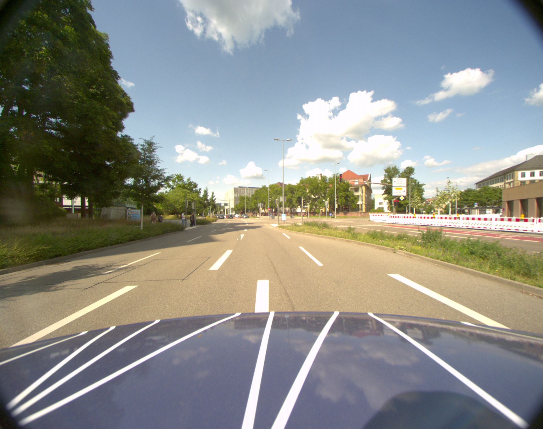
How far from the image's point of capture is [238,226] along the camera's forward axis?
79.6 feet

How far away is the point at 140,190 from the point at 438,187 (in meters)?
40.3

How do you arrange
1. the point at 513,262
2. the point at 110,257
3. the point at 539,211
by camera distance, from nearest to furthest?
the point at 513,262 → the point at 110,257 → the point at 539,211

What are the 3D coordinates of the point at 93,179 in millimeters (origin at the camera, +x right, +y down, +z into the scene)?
(-13780, -2869, 14644)

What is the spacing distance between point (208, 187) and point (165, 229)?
18110 millimetres

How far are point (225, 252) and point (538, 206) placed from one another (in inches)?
1320

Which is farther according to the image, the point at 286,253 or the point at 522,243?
the point at 522,243

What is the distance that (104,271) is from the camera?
601 centimetres

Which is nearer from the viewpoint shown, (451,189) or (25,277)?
(25,277)

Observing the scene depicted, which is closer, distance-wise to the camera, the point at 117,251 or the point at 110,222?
the point at 117,251

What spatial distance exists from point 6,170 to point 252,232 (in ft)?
47.7

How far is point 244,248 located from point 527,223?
739 inches

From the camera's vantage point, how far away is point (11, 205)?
18393 millimetres

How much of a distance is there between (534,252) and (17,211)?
3679 cm

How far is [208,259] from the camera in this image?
23.7 feet

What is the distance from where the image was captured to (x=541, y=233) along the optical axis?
12108mm

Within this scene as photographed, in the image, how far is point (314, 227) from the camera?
17.4 metres

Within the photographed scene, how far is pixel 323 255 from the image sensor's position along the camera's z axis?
23.8 feet

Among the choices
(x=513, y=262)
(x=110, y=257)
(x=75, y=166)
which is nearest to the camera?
(x=513, y=262)

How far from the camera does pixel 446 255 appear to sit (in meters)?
5.98

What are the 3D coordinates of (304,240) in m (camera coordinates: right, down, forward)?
(1.83, 1.38, 10.88)

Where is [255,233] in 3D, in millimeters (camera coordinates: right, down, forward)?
(-1409, 1388, 15377)

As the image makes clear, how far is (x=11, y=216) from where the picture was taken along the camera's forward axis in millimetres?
18618
